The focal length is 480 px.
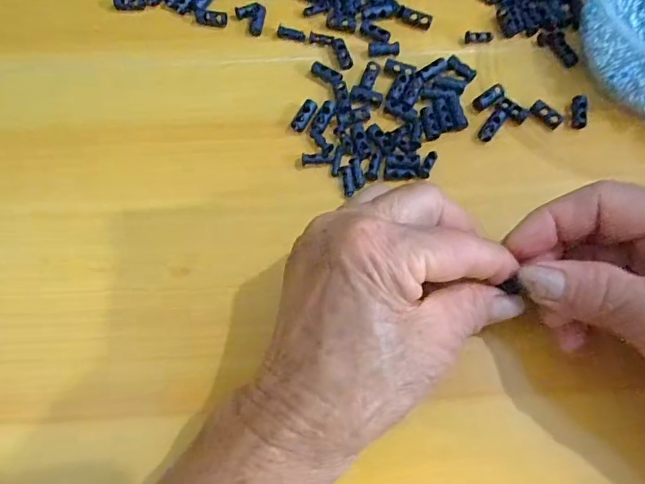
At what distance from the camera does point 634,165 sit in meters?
0.266

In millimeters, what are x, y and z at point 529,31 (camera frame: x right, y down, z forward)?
(126, -128, 292)

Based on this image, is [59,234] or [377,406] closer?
[377,406]

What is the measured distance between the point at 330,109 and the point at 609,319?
0.169 m

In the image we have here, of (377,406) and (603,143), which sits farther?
(603,143)

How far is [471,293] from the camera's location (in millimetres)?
200

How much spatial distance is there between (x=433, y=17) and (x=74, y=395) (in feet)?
0.946

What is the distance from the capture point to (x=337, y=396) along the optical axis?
15.8 cm

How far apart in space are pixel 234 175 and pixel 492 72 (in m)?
0.164

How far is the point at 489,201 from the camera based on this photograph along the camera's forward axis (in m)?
0.254

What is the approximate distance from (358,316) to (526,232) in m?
0.092

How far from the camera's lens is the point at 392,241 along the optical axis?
0.169m

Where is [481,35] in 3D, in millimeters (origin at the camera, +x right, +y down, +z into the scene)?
(96, -125, 290)

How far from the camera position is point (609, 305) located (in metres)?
0.182

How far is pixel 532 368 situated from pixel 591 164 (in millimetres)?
125

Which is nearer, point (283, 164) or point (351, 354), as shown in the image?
point (351, 354)

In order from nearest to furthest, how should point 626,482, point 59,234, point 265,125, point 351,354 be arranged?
point 351,354 → point 626,482 → point 59,234 → point 265,125

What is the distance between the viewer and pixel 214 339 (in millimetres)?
227

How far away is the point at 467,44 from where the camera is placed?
0.293 m

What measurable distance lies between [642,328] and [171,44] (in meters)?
0.283

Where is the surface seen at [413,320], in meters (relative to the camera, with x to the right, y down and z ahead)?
(0.033, 0.028, 0.173)

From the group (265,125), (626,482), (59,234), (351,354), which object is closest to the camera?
(351,354)

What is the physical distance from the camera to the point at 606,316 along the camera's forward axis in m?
0.184
